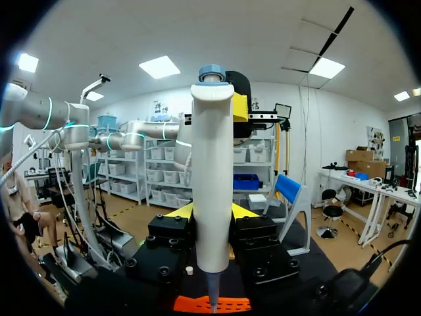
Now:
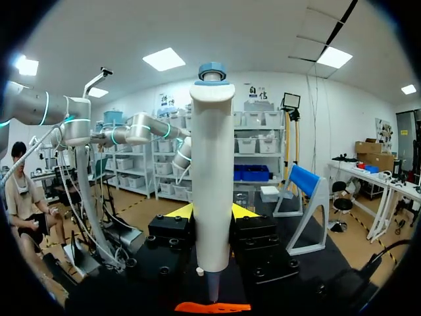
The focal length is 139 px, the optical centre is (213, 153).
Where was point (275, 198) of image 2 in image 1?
[263, 205]
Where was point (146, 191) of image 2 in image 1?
[137, 198]
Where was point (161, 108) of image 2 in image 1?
[154, 115]
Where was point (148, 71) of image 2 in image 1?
[144, 78]
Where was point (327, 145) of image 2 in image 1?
[317, 154]
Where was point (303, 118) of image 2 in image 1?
[294, 128]
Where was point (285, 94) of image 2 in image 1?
[277, 105]
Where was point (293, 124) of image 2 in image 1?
[283, 134]
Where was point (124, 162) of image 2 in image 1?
[116, 168]
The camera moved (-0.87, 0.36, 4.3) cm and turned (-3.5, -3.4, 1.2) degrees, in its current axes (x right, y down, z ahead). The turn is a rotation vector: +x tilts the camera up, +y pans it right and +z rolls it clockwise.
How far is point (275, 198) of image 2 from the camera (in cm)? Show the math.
In image 1: (263, 205)
Lens distortion: too large to triangulate
Estimated depth ≈ 76.8 cm
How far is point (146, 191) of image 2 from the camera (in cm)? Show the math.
In image 1: (137, 198)
Lens distortion: too large to triangulate
Estimated depth ≈ 265.0 cm
